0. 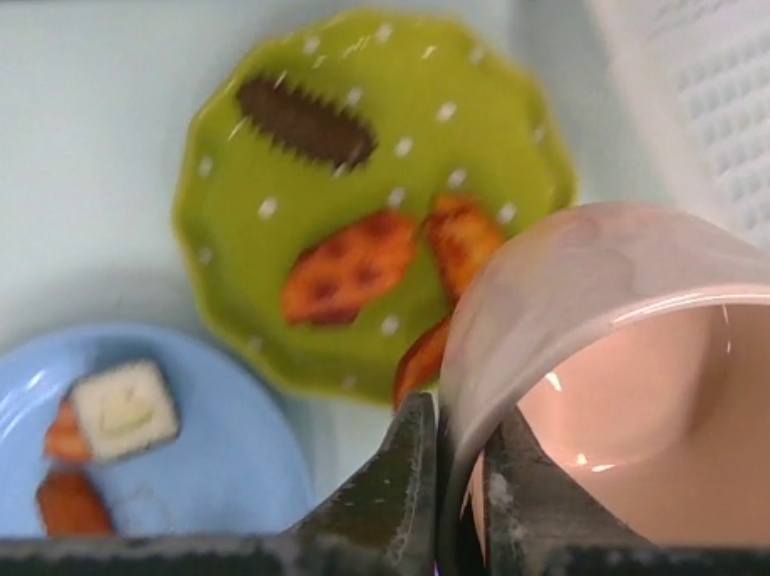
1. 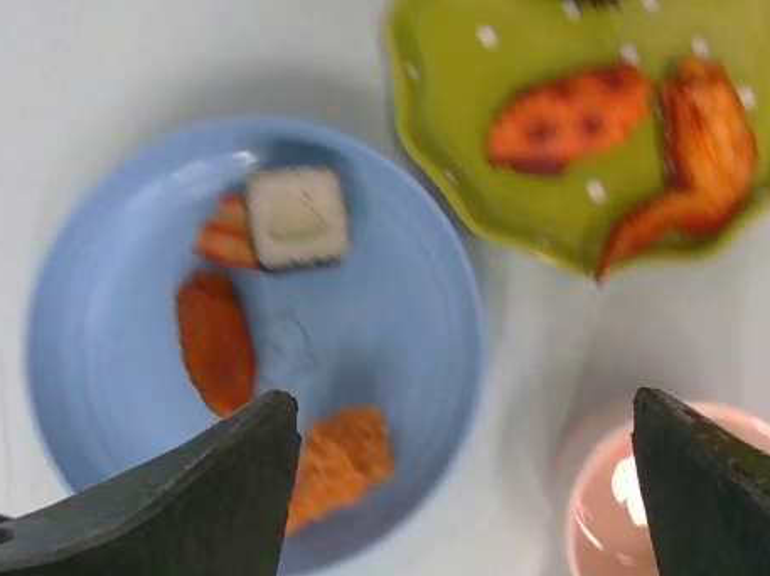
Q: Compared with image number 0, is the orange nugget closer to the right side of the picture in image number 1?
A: yes
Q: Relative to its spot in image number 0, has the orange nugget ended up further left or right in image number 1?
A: right
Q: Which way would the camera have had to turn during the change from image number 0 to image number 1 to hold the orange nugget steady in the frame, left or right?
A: right
